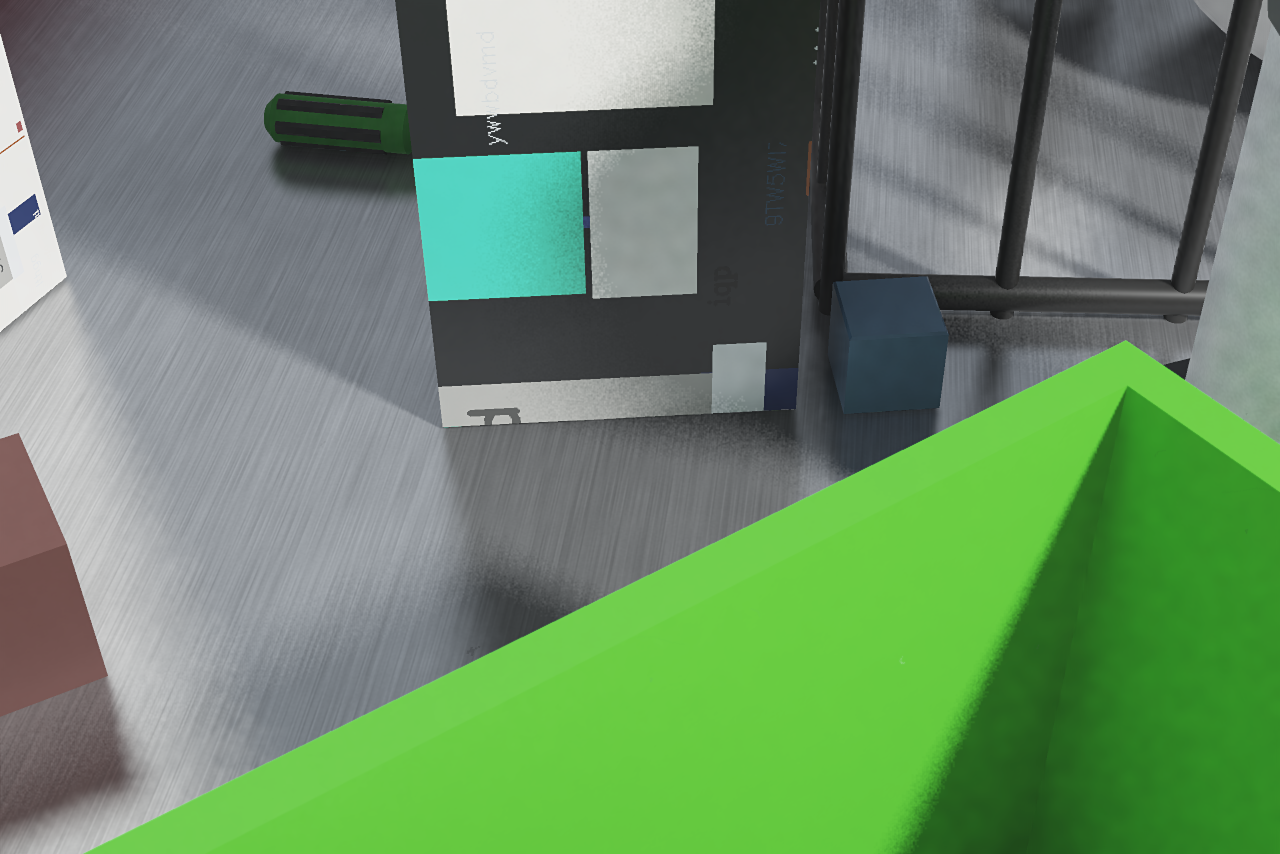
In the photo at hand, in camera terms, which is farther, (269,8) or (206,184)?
(269,8)

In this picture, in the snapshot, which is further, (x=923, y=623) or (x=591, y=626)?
(x=923, y=623)

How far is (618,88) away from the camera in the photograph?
1.244ft

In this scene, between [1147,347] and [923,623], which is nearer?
[923,623]

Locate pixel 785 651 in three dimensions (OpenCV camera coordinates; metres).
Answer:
(0.020, 0.031, 0.243)

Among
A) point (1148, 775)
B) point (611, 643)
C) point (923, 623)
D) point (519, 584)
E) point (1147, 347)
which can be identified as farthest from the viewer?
point (1147, 347)

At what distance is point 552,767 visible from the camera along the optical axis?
0.226 m

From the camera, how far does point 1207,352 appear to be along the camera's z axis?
34.5cm

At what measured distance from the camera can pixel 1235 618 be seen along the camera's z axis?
25.7 centimetres

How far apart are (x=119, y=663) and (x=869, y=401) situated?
189 mm

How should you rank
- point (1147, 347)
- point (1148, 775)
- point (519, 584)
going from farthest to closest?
1. point (1147, 347)
2. point (519, 584)
3. point (1148, 775)

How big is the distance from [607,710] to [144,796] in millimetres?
163

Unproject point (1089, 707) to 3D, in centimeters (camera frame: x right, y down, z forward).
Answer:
(7.6, 4.8, 29.6)

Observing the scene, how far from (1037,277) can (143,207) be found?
259mm

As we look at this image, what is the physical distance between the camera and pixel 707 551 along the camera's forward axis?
9.14 inches

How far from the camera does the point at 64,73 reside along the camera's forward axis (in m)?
0.579

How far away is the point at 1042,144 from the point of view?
53.8cm

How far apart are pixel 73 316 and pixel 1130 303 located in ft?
0.934

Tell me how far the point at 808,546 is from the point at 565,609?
6.47 inches

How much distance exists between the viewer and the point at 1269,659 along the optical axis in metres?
0.254

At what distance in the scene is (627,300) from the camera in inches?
16.38

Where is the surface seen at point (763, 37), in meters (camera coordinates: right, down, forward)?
(0.026, -0.083, 0.373)

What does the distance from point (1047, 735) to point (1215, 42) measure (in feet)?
1.163
